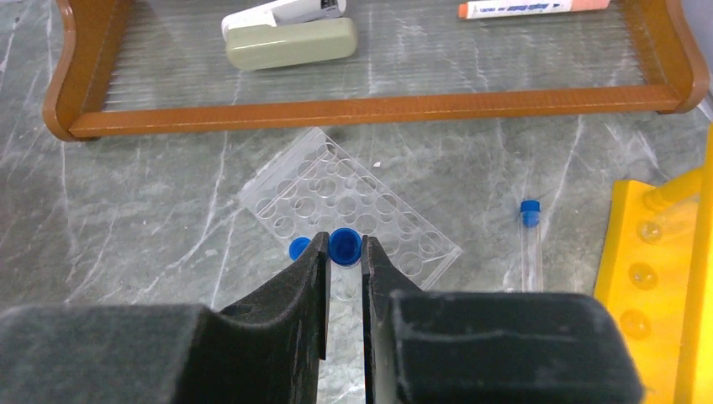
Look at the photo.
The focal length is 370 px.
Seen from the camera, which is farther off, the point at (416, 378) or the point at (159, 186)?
The point at (159, 186) is further away.
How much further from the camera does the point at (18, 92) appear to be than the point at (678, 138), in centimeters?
5.9 cm.
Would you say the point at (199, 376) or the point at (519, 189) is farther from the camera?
It's the point at (519, 189).
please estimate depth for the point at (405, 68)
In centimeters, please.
Maybe 31.9 cm.
